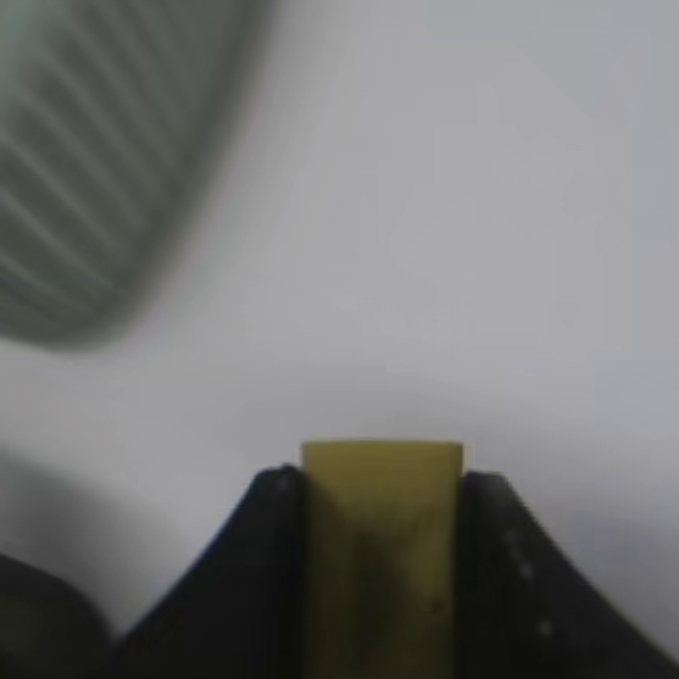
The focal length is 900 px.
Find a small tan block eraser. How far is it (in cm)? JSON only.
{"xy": [382, 575], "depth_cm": 10.9}
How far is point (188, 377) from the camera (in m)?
0.328
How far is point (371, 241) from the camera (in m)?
0.337
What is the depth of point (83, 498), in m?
0.314
